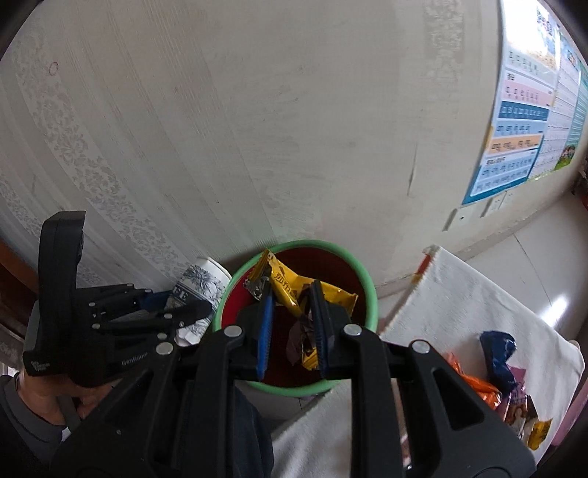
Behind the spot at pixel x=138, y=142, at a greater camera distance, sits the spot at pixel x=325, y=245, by 0.13 meters.
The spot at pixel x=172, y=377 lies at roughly 0.05 meters from the camera.
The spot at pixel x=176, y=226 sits 0.33 meters from the camera.
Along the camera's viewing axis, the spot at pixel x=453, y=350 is 0.23 meters out.
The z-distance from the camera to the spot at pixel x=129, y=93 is 0.17 meters.
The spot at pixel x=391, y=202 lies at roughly 0.39 meters from the camera.
